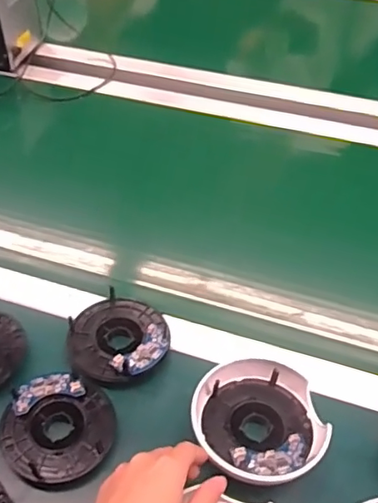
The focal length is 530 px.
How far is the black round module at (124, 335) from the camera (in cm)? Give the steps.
Edges: (66, 337), (170, 336)
Actual size ≈ 10.6 cm
Size in the image = sqrt((170 - 66)^2 + (337 - 336)^2) = 104 px
Distance from the camera = focal length * actual size / size in the image = 530 * 10.6 / 104 = 54.0 cm
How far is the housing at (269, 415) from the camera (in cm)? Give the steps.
Edges: (191, 426), (331, 426)
Actual size ≈ 12.6 cm
Size in the image = 331 - 191 = 140 px
Distance from the camera = focal length * actual size / size in the image = 530 * 12.6 / 140 = 47.7 cm
